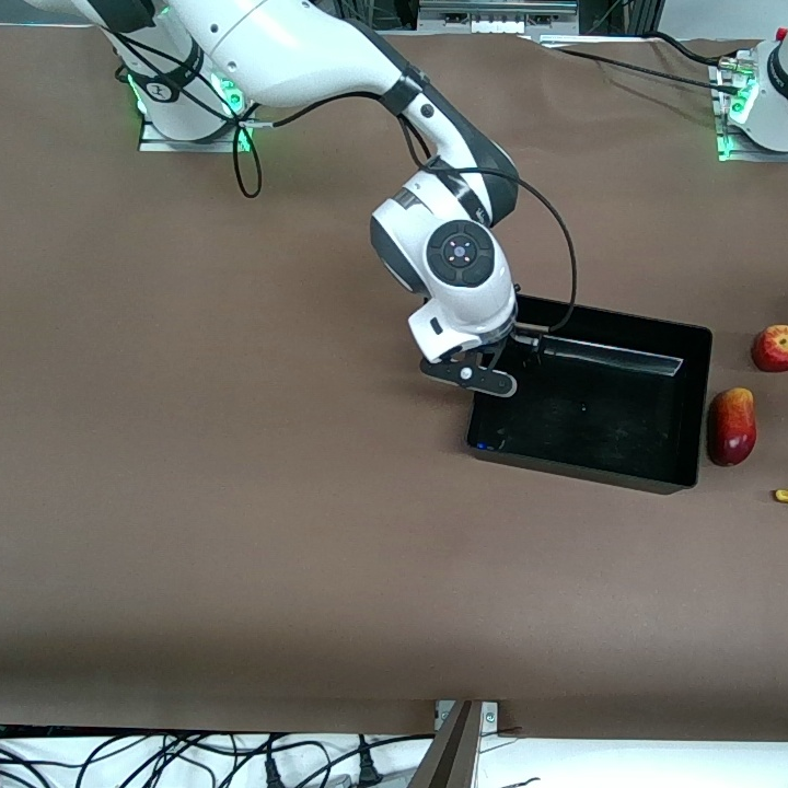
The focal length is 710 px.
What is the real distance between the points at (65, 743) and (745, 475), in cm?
102.5
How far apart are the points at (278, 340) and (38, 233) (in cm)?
46.6
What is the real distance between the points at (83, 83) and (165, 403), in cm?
65.5
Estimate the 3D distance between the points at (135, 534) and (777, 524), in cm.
93.8
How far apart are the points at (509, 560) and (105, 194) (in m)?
0.92
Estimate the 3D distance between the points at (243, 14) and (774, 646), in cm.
99.4
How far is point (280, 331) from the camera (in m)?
1.15
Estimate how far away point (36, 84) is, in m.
1.30
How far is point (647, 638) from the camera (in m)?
1.00
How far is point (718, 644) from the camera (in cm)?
99.3
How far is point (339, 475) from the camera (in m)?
1.07
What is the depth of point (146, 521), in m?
1.05
